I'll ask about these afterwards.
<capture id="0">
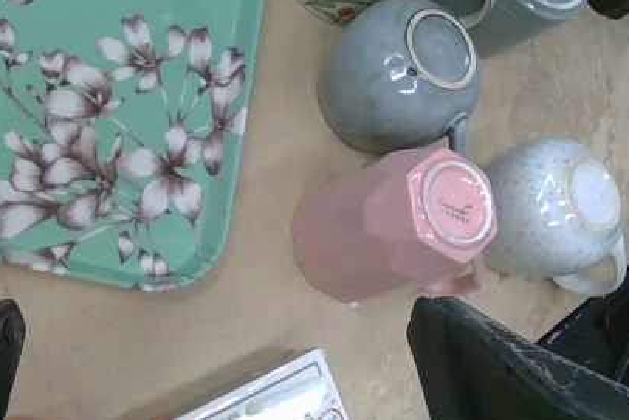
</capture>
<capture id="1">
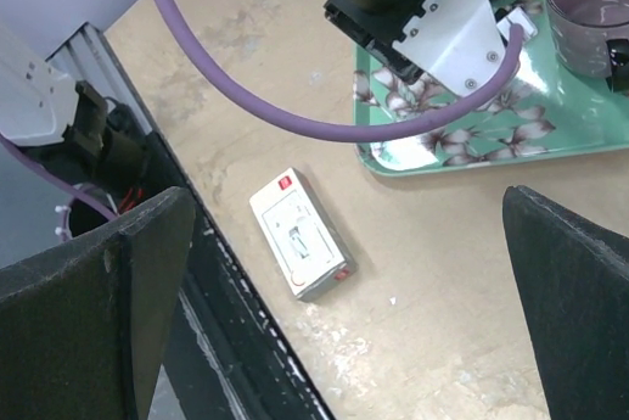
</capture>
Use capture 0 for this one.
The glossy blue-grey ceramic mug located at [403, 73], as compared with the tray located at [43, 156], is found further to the right in the image.
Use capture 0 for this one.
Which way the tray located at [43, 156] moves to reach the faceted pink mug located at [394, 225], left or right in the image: right.
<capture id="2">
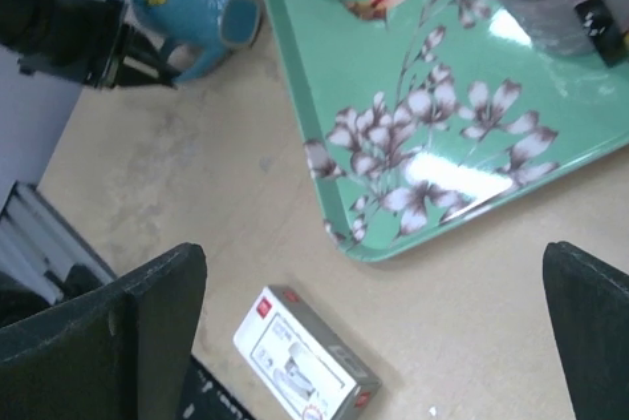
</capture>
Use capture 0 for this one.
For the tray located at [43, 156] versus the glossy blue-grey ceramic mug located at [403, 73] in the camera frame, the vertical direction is down.
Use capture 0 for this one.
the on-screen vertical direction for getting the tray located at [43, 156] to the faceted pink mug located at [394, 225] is down
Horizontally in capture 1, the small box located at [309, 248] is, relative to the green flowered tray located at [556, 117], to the left.
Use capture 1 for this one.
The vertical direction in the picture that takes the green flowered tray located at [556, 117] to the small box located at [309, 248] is down.
